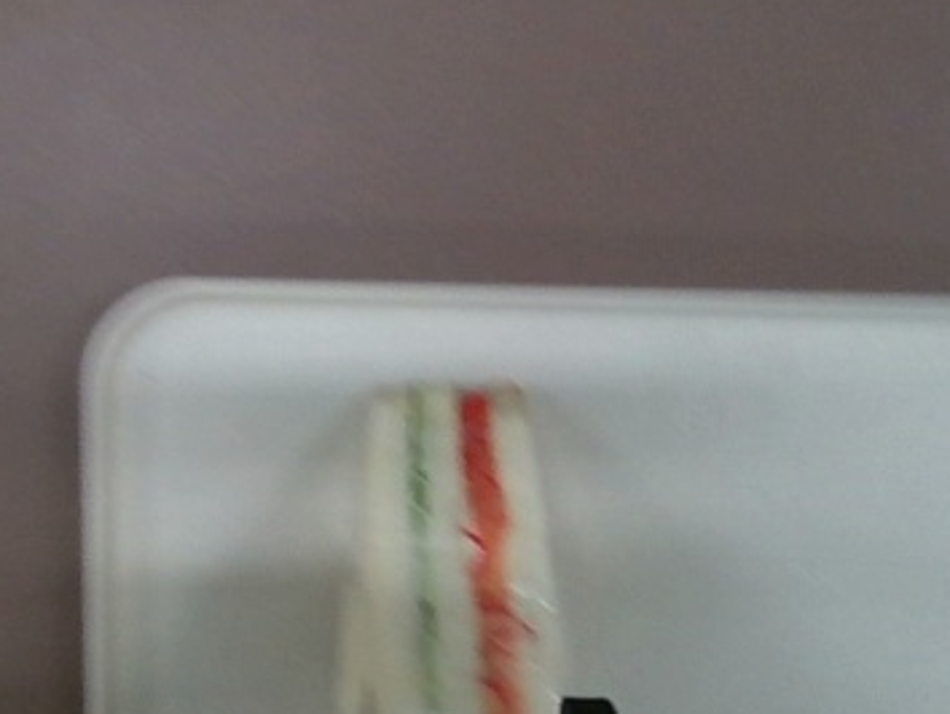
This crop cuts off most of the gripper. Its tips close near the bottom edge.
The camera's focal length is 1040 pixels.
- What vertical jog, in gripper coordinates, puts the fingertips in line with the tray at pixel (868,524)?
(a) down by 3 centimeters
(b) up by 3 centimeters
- a
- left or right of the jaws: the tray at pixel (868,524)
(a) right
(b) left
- a
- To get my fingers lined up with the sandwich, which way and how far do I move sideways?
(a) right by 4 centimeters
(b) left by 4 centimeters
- a
